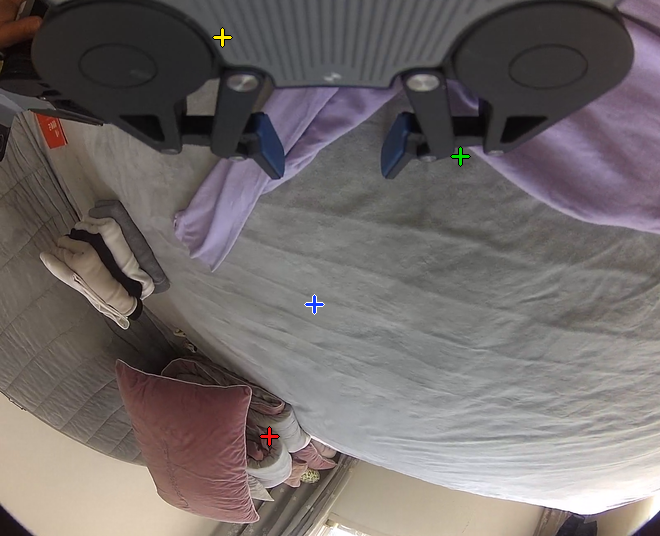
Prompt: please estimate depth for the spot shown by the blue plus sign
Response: approximately 32.0 cm

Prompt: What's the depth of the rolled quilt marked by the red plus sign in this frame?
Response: approximately 82.3 cm

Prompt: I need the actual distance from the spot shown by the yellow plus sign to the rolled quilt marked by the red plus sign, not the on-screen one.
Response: approximately 102.5 cm

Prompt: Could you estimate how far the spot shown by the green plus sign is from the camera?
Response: approximately 14.1 cm

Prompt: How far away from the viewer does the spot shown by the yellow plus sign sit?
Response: approximately 4.4 cm

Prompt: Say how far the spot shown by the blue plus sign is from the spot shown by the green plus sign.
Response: approximately 22.4 cm

